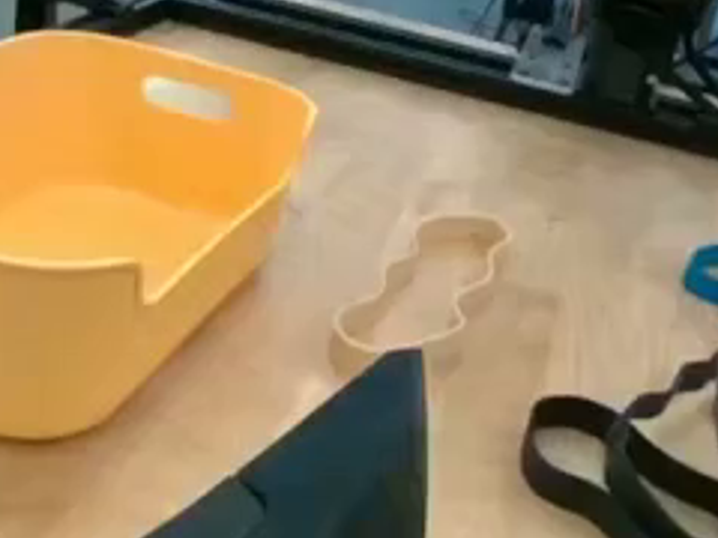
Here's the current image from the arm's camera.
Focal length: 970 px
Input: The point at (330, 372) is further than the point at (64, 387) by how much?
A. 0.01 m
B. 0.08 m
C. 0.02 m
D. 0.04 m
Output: B
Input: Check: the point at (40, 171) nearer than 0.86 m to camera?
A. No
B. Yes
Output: B
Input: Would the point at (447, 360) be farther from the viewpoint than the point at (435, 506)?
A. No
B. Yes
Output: B
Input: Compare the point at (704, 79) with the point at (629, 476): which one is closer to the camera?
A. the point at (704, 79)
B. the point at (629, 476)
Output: B
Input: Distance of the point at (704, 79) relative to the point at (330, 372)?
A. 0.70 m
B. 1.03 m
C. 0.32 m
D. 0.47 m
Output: D
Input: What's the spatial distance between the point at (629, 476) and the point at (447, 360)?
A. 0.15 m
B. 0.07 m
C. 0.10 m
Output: C
